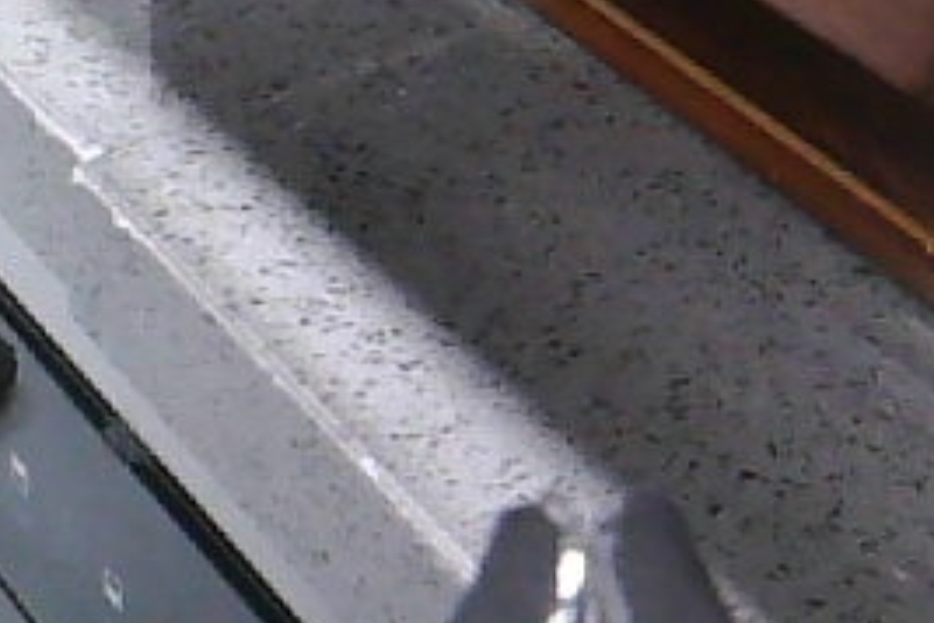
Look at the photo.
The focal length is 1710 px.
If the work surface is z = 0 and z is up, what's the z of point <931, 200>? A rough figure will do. 2 centimetres
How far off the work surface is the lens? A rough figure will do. 21 centimetres
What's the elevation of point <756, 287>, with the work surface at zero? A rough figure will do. 0 centimetres
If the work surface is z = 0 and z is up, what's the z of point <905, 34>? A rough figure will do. 12 centimetres
